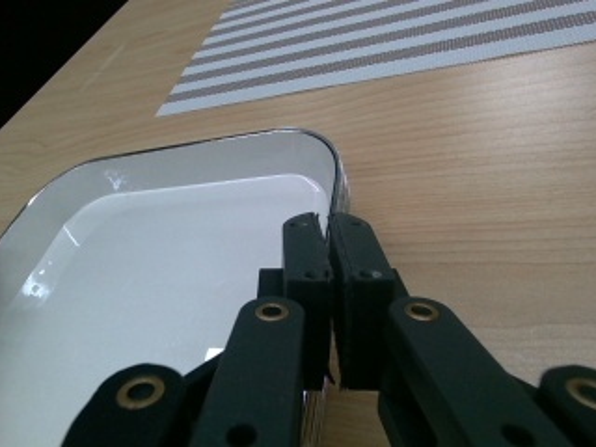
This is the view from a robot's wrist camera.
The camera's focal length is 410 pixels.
1. Tell me the distance from the viewpoint to the spot at pixel 287,103.
22.9 cm
2. Tell me the distance from the viewpoint to the spot at pixel 574,45.
18.4 cm
3. Tell me the distance from the viewpoint to the spot at pixel 397,345.
6.5 cm
4. Tell me the distance from the viewpoint to the spot at pixel 399,302.
7.2 cm
5. Tell me the distance from the viewpoint to the spot at pixel 285,287.
7.5 cm
